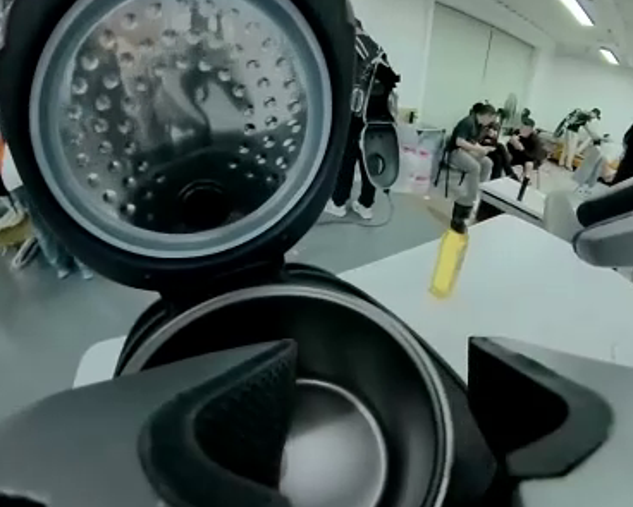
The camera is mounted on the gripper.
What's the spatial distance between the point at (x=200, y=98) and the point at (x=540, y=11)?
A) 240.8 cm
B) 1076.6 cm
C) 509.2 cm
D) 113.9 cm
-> C
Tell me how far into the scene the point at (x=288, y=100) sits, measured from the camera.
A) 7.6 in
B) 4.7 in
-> A
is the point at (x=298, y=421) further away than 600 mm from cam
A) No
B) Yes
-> A
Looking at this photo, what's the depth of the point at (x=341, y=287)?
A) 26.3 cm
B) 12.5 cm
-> A
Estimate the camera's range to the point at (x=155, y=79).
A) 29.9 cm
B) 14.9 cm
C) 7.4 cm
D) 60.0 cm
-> B
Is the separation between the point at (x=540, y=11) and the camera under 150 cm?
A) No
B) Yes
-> A
